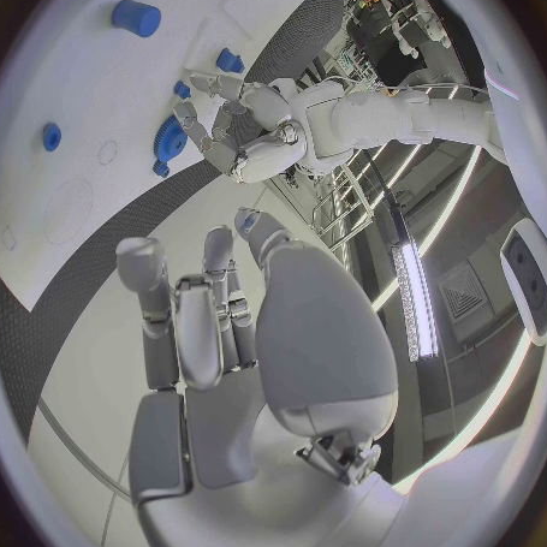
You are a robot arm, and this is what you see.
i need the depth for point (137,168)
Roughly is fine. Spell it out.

Six inches

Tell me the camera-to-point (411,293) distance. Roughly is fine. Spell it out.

Nineteen inches

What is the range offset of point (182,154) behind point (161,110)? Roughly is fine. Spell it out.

Four inches

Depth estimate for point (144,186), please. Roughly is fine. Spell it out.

Eight inches

